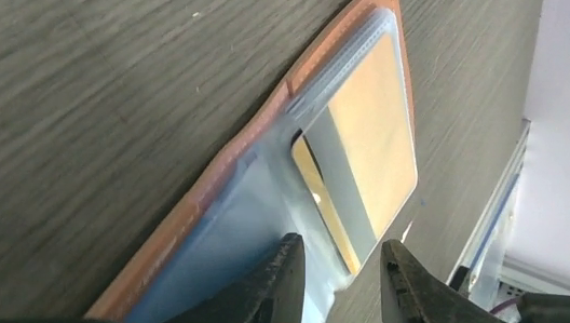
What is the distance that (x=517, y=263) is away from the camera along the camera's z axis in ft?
2.238

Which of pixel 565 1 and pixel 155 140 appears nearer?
pixel 155 140

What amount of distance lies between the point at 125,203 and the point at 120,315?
0.024 m

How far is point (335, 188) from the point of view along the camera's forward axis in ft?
0.509

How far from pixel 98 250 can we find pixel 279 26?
70mm

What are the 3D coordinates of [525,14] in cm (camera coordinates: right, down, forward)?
(19.0, -11.7, 35.4)

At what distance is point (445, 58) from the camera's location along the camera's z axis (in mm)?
236

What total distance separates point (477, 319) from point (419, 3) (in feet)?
0.494

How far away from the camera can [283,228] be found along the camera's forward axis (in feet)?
0.467

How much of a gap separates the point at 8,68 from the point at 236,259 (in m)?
0.071

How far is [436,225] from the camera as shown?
1.051 feet

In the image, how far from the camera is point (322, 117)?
13.5cm

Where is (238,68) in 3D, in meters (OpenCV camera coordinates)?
(-0.011, -0.023, 0.119)

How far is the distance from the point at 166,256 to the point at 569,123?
0.507 m

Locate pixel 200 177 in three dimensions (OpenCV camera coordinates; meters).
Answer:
(-0.020, 0.004, 0.119)

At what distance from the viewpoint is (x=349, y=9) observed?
14.4 centimetres

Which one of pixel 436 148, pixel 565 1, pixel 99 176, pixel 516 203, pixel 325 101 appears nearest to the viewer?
pixel 99 176

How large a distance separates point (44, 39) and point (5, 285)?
4.4cm

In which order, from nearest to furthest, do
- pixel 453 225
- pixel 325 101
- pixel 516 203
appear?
pixel 325 101 < pixel 453 225 < pixel 516 203

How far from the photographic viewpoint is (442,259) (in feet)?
1.219

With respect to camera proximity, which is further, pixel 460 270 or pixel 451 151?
pixel 460 270

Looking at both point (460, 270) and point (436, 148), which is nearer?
point (436, 148)

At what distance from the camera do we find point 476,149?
0.354 meters
